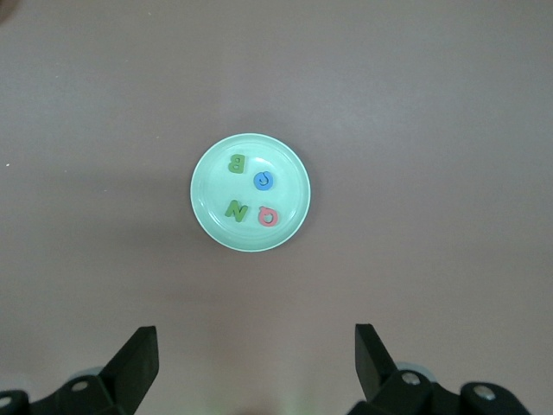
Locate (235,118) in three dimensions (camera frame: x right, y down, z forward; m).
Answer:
(-0.071, -0.149, 0.555)

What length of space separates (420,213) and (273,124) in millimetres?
299

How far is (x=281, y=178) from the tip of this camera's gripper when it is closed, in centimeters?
42.1

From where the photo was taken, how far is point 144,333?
0.140m

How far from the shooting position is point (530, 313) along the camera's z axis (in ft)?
2.032

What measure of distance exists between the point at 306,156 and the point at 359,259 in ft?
0.684

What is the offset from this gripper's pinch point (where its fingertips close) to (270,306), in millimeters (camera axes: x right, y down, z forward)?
(-3, 121, 456)

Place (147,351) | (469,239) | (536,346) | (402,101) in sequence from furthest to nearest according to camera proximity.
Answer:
1. (536,346)
2. (469,239)
3. (402,101)
4. (147,351)

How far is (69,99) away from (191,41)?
0.226 metres

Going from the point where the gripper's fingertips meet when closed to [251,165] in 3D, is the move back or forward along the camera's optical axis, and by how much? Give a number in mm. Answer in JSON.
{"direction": "forward", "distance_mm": 402}

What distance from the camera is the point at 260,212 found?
580 millimetres

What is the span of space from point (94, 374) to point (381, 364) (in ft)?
0.315

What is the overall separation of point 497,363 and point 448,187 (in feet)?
1.202

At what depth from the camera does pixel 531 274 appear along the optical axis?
1.983ft

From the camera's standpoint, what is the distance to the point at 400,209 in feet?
1.912

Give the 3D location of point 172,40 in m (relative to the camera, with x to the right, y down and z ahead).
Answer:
(-0.170, -0.270, 0.532)

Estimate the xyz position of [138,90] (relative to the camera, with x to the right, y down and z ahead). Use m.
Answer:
(-0.230, -0.195, 0.547)

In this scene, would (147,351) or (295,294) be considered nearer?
(147,351)

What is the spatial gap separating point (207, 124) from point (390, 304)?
458 mm

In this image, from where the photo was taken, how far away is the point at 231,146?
0.553 meters

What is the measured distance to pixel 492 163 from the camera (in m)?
0.566

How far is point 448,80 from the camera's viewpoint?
54.1 cm

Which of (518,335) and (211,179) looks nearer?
(211,179)

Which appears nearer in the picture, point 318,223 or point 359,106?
point 359,106

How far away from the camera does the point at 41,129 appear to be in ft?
1.835

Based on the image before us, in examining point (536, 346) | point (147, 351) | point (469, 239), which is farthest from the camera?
point (536, 346)

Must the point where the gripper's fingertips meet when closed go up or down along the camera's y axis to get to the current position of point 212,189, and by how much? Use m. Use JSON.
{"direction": "up", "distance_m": 0.092}
